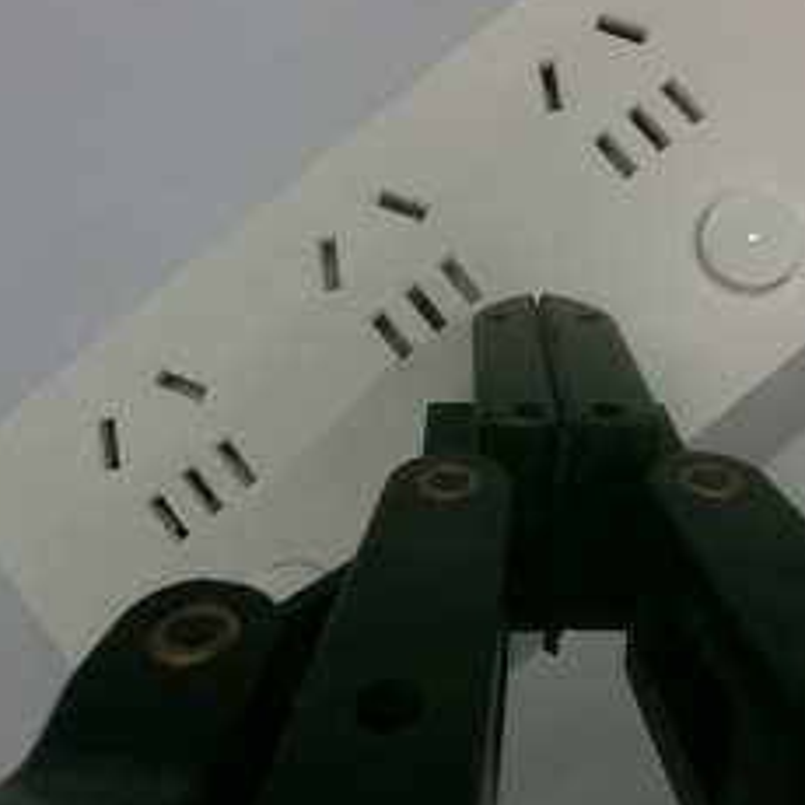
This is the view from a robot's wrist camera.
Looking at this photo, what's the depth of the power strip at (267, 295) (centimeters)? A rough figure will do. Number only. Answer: 11
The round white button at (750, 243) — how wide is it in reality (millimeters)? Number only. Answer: 15
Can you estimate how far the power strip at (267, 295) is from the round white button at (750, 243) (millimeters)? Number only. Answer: 70
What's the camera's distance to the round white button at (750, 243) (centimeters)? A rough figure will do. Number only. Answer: 11
